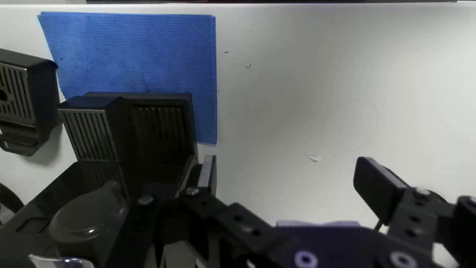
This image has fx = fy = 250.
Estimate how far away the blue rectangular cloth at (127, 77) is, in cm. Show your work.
True size ≈ 25.9 cm
Edge pixels: (58, 76), (216, 79)
Size in pixels = sqrt((216 - 58)^2 + (79 - 76)^2) = 158 px
Depth = focal length * true size / size in pixels = 250 * 25.9 / 158 = 41.0 cm
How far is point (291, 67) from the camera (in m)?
0.365
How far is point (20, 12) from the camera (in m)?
0.371
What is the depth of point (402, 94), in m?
0.366
